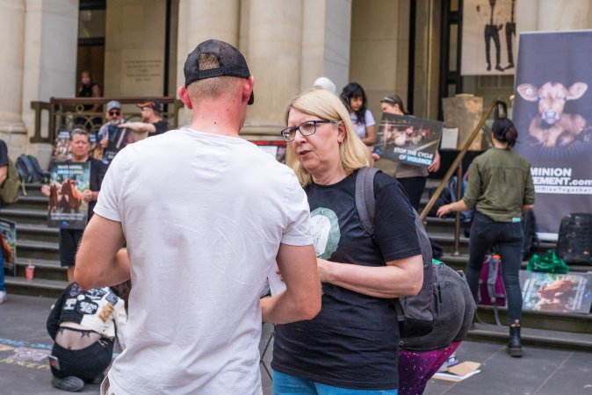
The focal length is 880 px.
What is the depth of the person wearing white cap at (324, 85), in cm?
870.3
